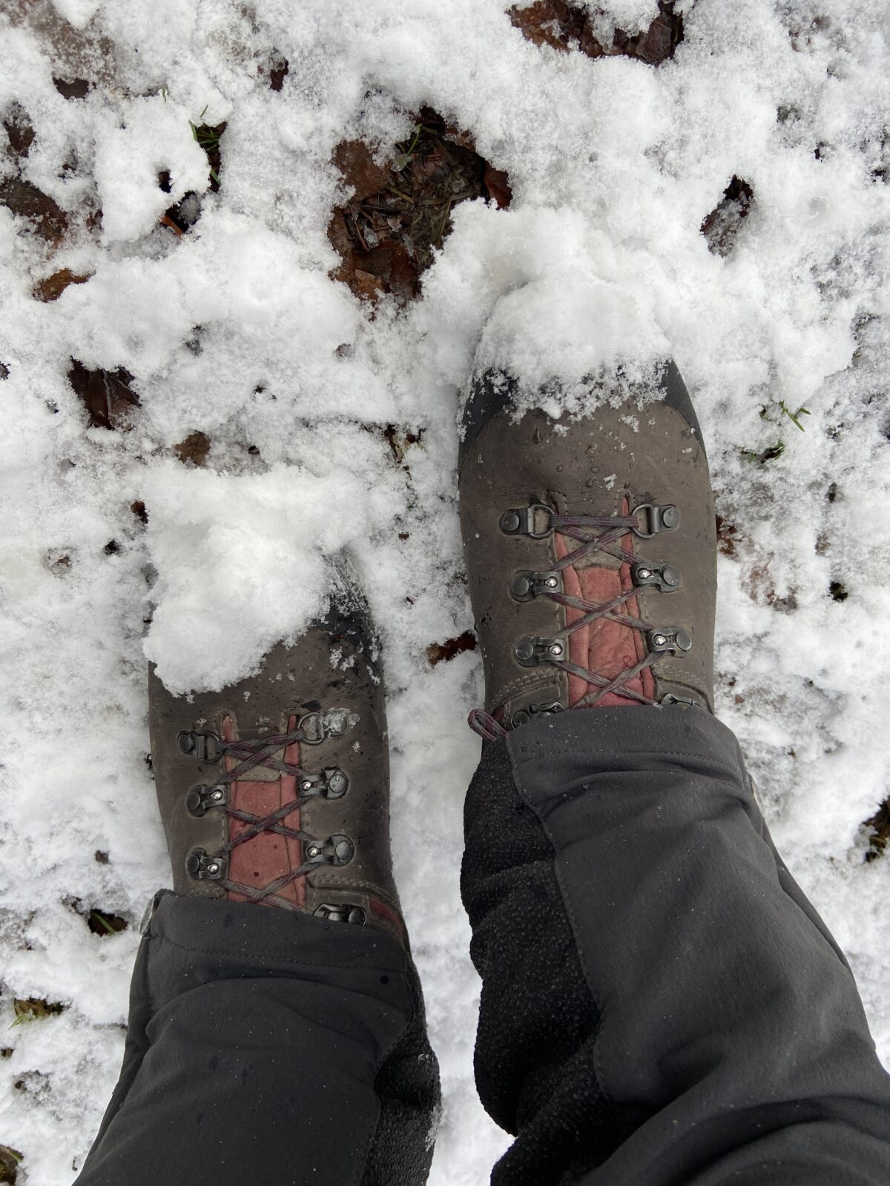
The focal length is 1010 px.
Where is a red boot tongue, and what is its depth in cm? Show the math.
Location: (266, 845)
Endpoints: (256, 731), (271, 904)
Span in pixels = sqrt((271 - 256)^2 + (904 - 731)^2) = 174 px
Real span: about 7.7 cm
Depth = focal length * real span / span in pixels = 1010 * 7.7 / 174 = 44.7 cm
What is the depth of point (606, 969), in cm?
33.8
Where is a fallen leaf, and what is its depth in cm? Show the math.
Location: (104, 395)
Endpoints: (71, 359), (132, 426)
Span in pixels = sqrt((132 - 71)^2 + (426 - 359)^2) = 91 px
Real span: about 4.1 cm
Depth = focal length * real span / span in pixels = 1010 * 4.1 / 91 = 45.5 cm
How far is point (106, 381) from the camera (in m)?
0.46
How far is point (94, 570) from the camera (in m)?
0.48
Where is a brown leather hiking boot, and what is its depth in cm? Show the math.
Location: (589, 551)
Endpoints: (575, 420), (599, 701)
Span in pixels = sqrt((599 - 575)^2 + (701 - 420)^2) = 282 px
Real span: about 12.5 cm
Depth = focal length * real span / span in pixels = 1010 * 12.5 / 282 = 44.8 cm
